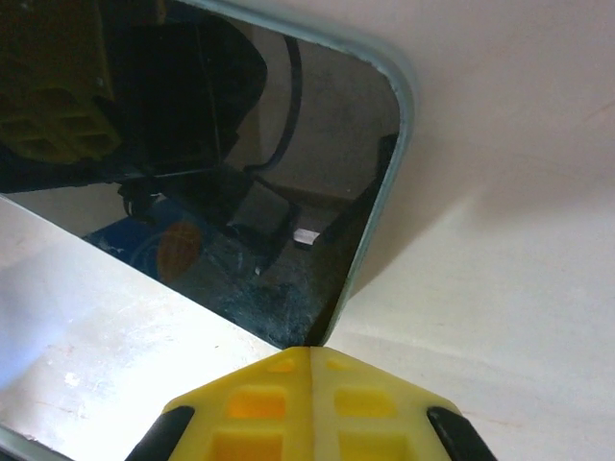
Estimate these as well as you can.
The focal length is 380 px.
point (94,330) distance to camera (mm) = 159
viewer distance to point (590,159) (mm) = 68
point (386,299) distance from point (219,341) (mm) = 64
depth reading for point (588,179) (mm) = 70
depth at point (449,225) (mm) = 83
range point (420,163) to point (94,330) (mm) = 150
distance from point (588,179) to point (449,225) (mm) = 26
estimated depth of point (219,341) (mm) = 131
